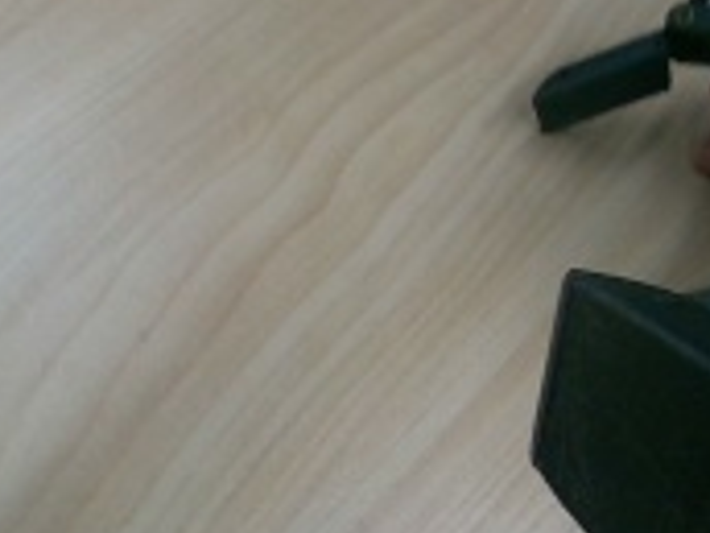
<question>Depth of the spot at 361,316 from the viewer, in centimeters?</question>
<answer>26.3</answer>
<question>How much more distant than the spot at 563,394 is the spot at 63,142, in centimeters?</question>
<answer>14.9</answer>
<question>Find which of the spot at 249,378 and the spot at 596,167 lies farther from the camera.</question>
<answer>spot at 596,167</answer>
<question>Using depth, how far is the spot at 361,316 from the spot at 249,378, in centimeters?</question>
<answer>4.1</answer>
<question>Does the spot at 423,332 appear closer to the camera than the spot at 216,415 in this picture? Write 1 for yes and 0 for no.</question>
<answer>0</answer>
